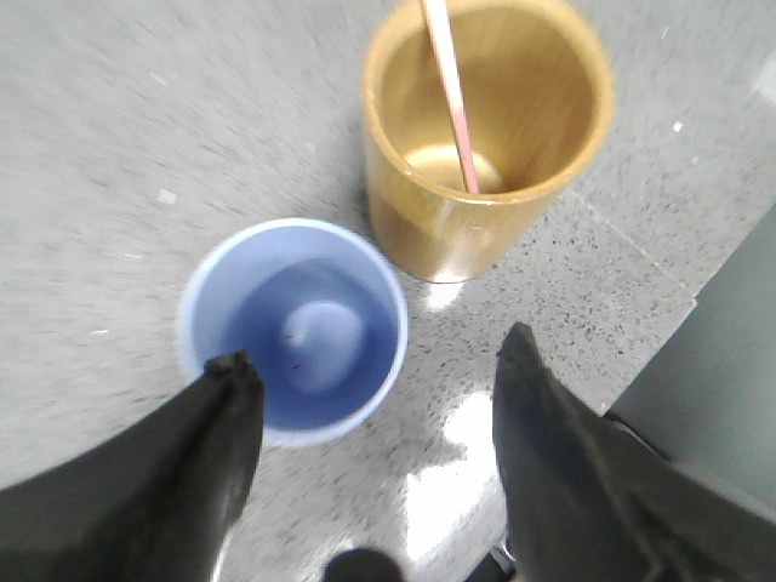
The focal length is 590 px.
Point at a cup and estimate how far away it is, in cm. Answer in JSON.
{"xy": [297, 291], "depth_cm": 30.2}
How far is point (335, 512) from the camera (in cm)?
29.4
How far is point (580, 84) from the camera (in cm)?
20.7
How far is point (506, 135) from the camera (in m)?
0.28
